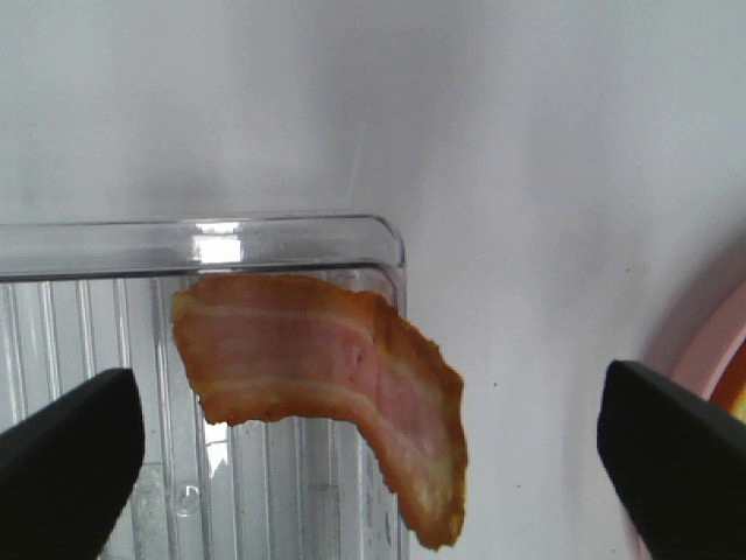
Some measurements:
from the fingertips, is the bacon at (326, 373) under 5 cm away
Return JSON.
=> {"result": false}
